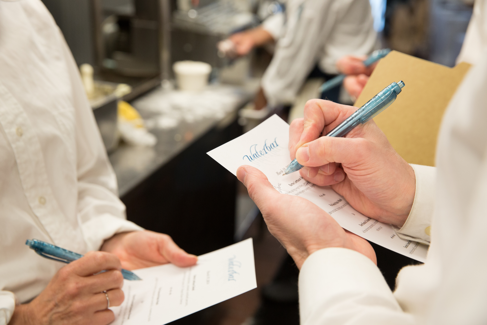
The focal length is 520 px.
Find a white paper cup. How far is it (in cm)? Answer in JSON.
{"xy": [192, 75], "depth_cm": 128.3}
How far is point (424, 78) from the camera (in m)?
0.646
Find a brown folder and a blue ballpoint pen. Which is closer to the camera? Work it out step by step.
Brown folder: pixel (414, 102), depth ≈ 65.9 cm
Blue ballpoint pen: pixel (359, 116), depth ≈ 51.1 cm
Depths: 51.1 < 65.9
Answer: blue ballpoint pen
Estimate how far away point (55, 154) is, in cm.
63.8
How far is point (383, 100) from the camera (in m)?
0.498
